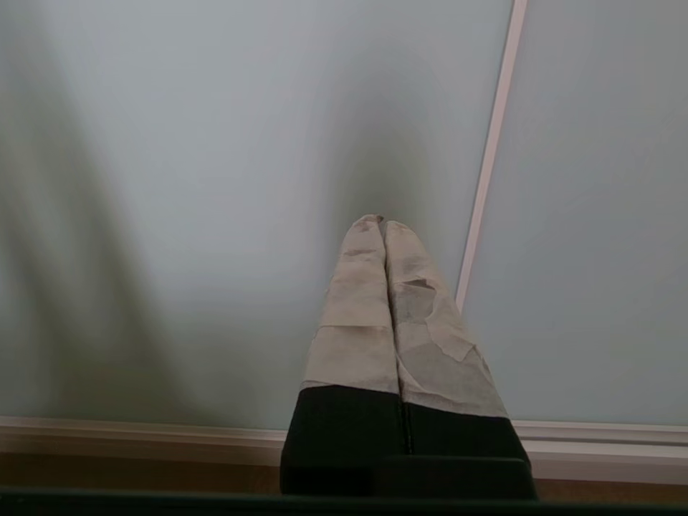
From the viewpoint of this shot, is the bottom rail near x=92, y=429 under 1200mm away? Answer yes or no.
yes
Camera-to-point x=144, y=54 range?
453mm
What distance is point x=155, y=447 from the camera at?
809mm
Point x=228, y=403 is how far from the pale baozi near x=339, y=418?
not found
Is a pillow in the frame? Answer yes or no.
no
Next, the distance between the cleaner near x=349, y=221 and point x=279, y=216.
cleaner not found
